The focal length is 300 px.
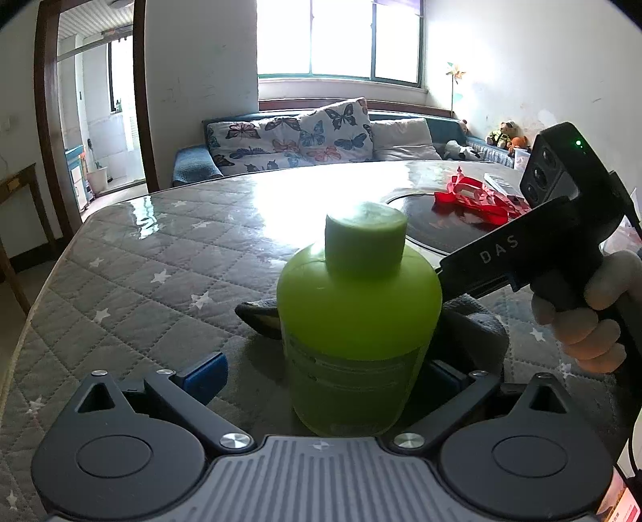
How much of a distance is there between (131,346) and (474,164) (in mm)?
909

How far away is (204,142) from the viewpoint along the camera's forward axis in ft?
5.471

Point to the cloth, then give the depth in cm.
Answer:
(478, 325), 14.3 cm

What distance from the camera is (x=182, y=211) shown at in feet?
1.368

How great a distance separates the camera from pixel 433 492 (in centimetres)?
4.6

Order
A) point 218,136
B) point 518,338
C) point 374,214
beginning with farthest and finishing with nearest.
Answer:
point 218,136, point 518,338, point 374,214

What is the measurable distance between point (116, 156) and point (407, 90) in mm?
3621

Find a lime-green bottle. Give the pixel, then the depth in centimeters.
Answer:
(357, 321), 10.2 centimeters

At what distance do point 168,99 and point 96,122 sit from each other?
2.499 metres

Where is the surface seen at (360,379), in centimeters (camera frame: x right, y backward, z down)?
(1.5, -11.1, 3.6)

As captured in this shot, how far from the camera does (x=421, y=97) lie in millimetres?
2697

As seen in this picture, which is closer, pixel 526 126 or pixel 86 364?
pixel 86 364

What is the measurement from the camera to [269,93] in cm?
216.1

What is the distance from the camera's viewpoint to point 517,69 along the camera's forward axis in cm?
158.9

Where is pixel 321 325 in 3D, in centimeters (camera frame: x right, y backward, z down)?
(0.0, -10.6, 1.4)

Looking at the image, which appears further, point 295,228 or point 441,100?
point 441,100

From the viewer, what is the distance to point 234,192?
47.4 cm

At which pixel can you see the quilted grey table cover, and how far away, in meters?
(141,281), 0.269 meters

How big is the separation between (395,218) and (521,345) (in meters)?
0.189

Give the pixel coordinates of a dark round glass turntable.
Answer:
(421, 225)

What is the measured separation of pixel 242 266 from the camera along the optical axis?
0.945ft
